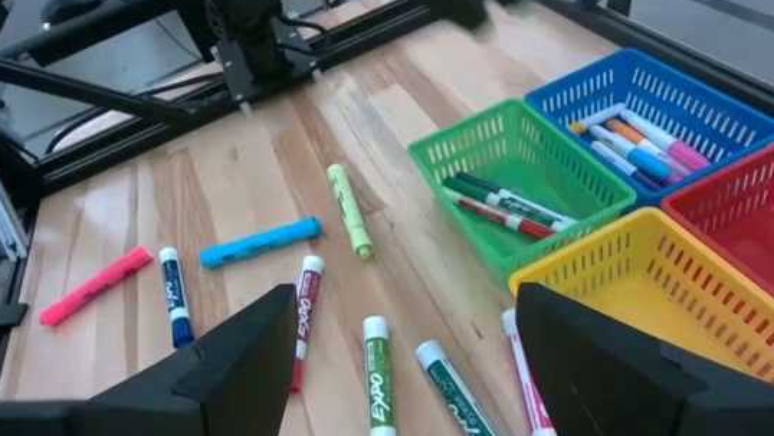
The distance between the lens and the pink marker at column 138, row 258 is 0.476m.
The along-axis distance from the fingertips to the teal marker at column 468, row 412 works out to 0.136m.
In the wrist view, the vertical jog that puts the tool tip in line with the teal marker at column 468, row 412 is 0.161m down.
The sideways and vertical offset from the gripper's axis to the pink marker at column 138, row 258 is 0.241m left and 0.149m down.
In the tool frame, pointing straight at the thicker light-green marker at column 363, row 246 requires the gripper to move down.
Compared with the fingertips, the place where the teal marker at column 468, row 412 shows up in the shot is lower.
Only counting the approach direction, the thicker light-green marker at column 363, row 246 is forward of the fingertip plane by 0.277m.
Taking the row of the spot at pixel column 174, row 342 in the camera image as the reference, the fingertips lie above it.
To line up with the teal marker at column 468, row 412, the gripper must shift right.
